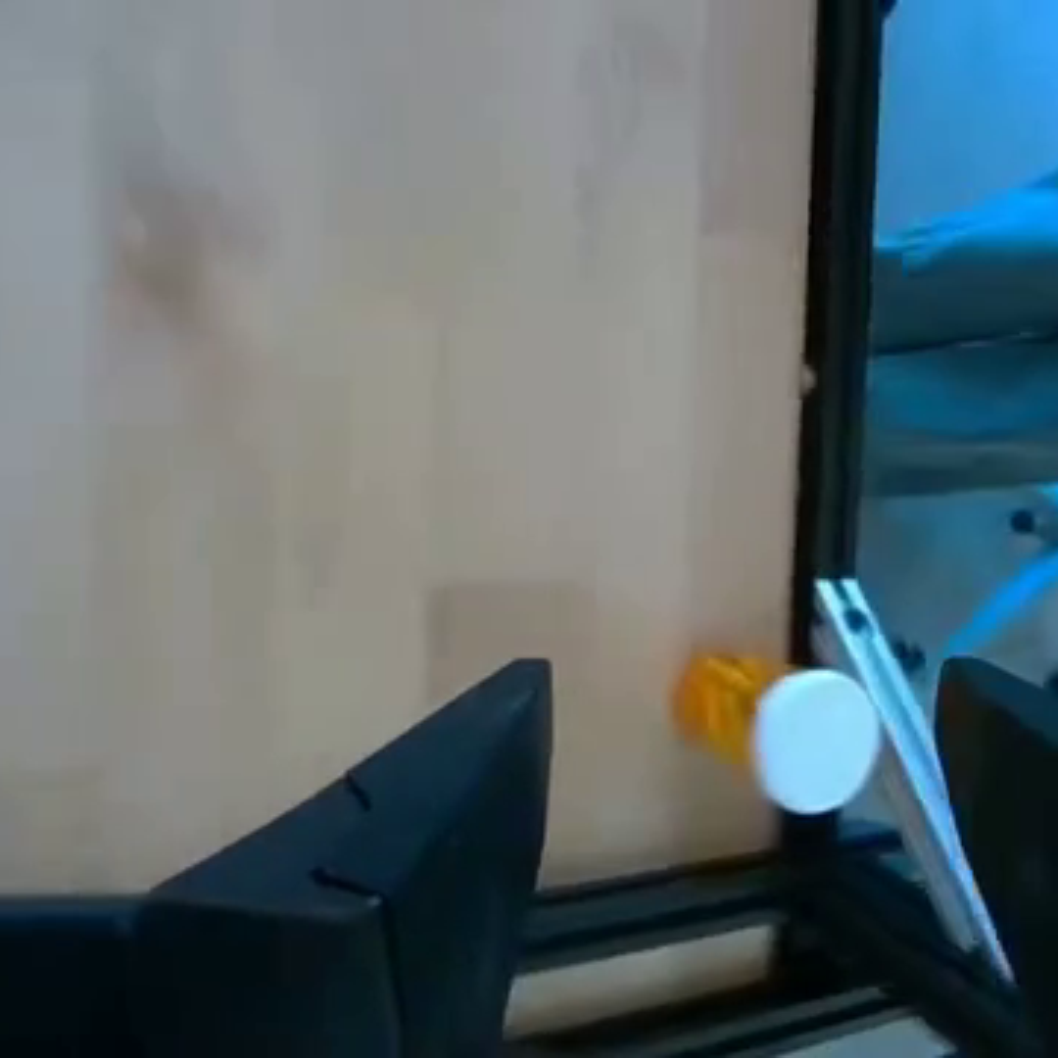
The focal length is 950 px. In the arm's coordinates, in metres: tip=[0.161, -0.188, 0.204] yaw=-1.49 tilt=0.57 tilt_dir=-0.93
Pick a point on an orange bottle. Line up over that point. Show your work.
Orange bottle: at (777, 724)
Where the gripper would land: (363, 563)
Error right in the image: about 0.111 m
Error up in the image: about -0.051 m
Image right, in the arm's axes = (cos(yaw), sin(yaw)) = (cos(-1.49), sin(-1.49)) = (0.081, -0.997)
Image up, in the arm's axes = (-sin(yaw), cos(yaw)) = (0.997, 0.081)
Move = error right * image right + error up * image up = 0.111 * (0.081, -0.997) + (-0.051) * (0.997, 0.081) = (-0.042, -0.115) m
Goal = tip + move = (0.161, -0.188) + (-0.042, -0.115) = (0.119, -0.303) m
Length of the move = sqrt((-0.042)^2 + (-0.115)^2) = 0.122 m
Lined up to begin with (within 0.02 m)? 0.122 >= 0.02, so no
